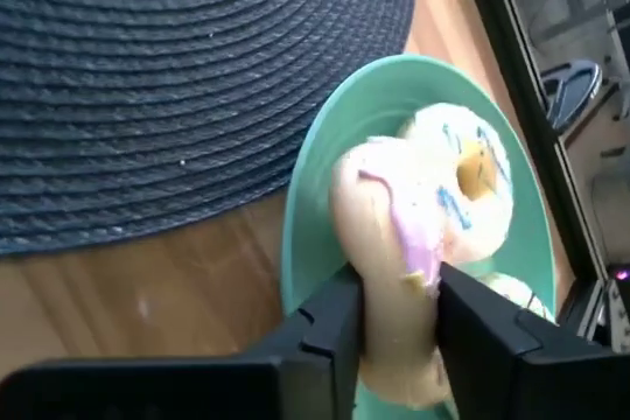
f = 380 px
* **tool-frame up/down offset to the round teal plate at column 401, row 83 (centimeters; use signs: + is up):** 4.9
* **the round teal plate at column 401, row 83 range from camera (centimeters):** 17.8
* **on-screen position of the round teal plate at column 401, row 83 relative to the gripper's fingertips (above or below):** above
